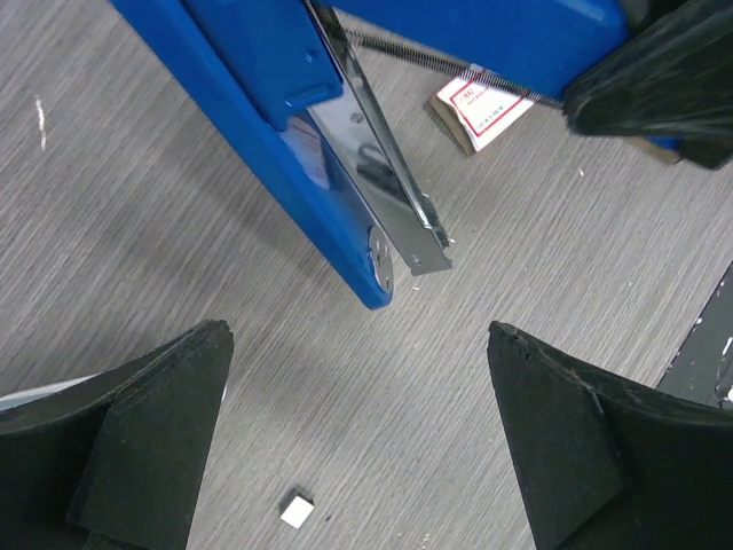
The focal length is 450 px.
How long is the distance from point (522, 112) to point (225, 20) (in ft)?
0.714

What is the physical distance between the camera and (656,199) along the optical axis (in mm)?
287

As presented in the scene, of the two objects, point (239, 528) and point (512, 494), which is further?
point (512, 494)

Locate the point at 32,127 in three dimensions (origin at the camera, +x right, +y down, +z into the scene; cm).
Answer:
(-15.8, -7.1, 20.9)

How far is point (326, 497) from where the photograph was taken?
0.807 ft

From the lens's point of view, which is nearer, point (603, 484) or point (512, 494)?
point (603, 484)

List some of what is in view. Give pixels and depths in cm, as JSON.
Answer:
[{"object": "staples", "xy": [296, 509], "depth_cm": 23.5}]

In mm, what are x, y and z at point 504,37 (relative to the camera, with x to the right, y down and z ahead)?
(29, -50, 93)

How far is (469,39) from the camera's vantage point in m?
0.095

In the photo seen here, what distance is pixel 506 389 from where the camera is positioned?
13.1 cm

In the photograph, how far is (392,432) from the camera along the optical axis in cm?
25.3

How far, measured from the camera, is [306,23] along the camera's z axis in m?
0.091

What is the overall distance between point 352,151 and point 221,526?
21.2 centimetres

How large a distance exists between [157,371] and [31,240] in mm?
164

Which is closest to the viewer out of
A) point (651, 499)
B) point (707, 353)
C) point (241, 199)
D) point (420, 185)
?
point (651, 499)

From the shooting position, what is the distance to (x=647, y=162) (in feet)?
0.935

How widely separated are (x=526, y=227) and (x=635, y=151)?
92 mm

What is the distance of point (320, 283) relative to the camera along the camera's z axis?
24.1 cm
